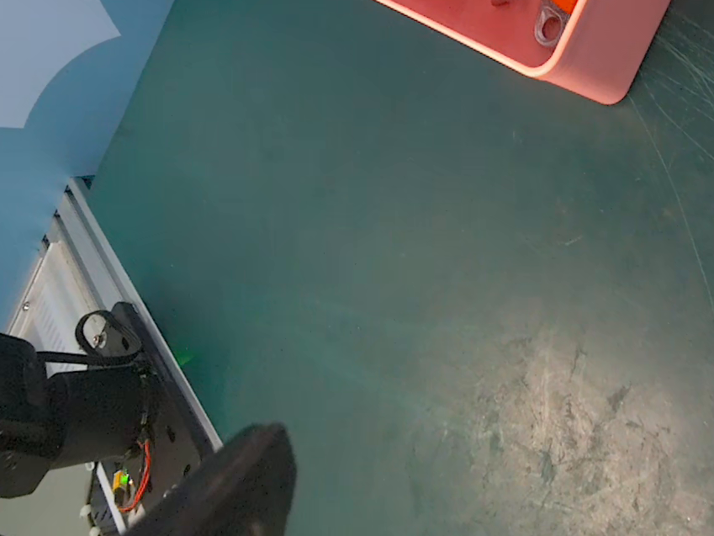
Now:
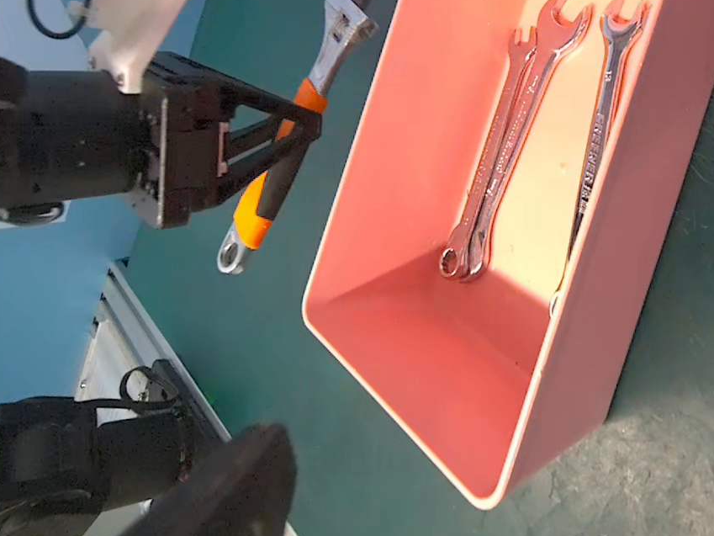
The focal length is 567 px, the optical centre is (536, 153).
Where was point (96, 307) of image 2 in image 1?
[48, 224]
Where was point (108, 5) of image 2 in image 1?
moved
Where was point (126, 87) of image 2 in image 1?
moved
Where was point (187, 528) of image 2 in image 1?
on the gripper
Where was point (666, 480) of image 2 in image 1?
out of view
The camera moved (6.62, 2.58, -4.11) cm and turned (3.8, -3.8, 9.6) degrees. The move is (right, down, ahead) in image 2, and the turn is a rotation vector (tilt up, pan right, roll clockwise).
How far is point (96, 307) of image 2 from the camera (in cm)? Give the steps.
Same point in image 1: (48, 224)
Lens distortion: small, but non-square pixels can throw off triangulation
Depth ≈ 70.5 cm
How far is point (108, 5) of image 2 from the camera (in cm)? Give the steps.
Same point in image 1: it moved, so can't triangulate
Depth ≈ 26.5 cm
